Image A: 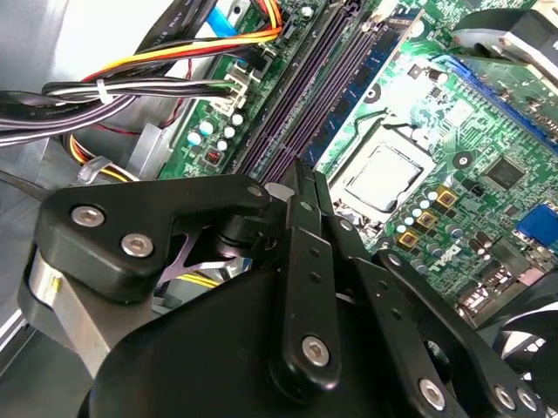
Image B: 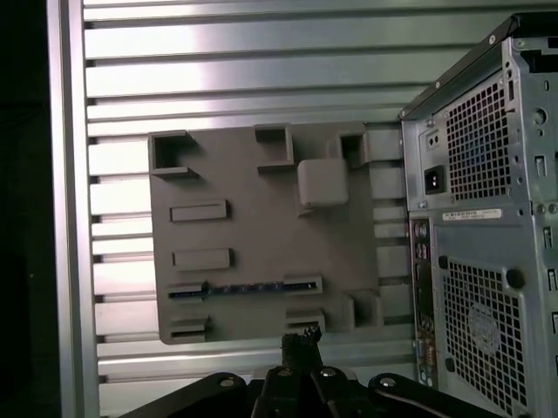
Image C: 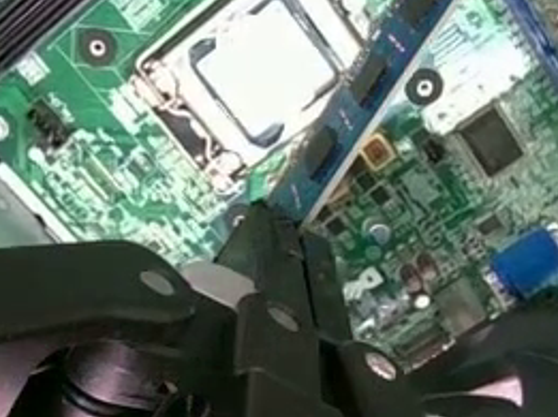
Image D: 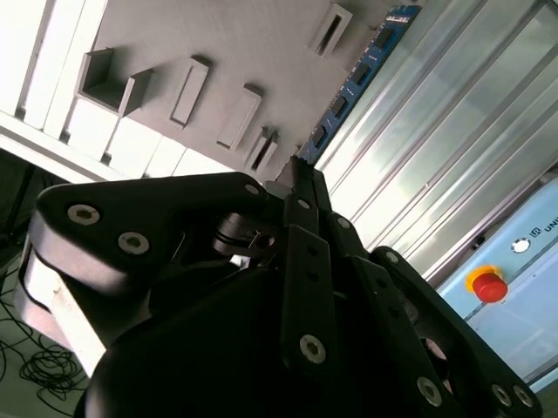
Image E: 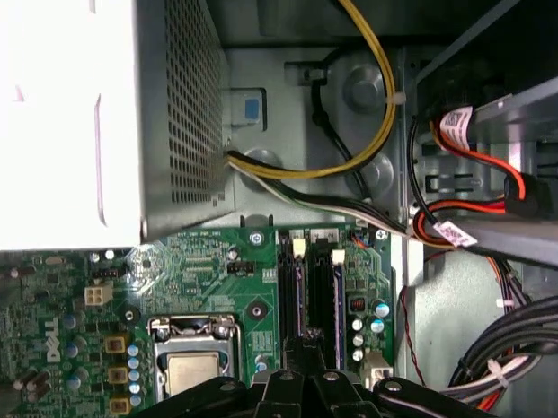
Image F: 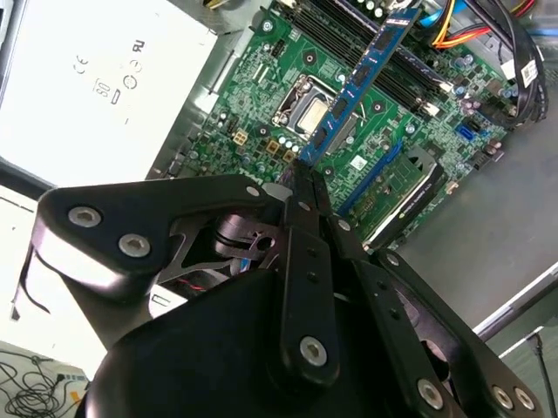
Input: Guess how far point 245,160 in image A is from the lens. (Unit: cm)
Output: 20.2
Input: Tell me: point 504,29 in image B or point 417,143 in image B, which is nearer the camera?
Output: point 504,29 in image B
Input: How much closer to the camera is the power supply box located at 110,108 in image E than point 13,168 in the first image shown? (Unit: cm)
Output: 10.3
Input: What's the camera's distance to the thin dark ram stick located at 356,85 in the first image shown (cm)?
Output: 18.4
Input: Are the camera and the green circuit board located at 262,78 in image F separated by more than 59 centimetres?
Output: No.
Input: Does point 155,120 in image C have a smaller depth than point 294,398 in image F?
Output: No.
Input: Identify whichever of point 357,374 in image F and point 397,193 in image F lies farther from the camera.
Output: point 397,193 in image F
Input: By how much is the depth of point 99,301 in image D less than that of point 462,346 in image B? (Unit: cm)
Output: 18.6
